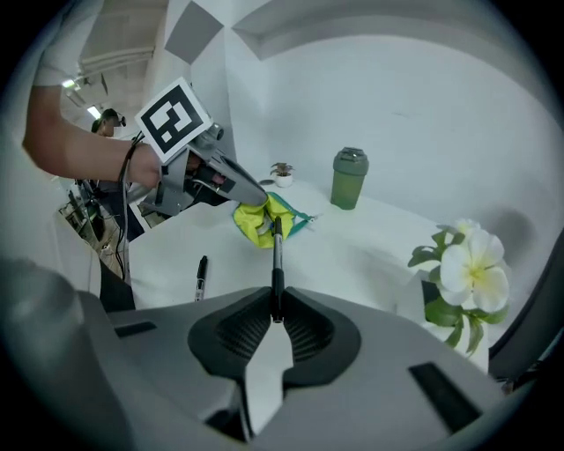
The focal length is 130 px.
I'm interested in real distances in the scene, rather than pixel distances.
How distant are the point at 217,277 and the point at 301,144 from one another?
0.579 m

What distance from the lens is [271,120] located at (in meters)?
0.551

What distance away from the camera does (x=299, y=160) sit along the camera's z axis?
0.584 meters

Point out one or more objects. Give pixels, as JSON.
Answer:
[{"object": "black pen", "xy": [275, 265]}]

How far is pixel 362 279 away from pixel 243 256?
0.669ft

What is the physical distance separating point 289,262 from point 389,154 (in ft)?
1.562

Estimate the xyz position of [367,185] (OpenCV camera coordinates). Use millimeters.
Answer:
(332, -137, 450)

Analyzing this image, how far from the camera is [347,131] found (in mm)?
397

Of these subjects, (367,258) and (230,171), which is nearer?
(230,171)

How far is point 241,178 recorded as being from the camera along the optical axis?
0.167 metres

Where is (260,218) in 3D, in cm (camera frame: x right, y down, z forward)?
(-3.4, -0.5, 21.5)

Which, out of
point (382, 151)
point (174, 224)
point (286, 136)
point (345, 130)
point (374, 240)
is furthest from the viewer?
point (286, 136)

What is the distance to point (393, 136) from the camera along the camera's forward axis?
1.022 feet

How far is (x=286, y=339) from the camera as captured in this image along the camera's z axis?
127 millimetres

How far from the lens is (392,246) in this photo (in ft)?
0.755

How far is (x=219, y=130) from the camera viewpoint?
151mm

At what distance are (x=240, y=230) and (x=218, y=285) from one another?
0.131m

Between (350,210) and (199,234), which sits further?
(350,210)
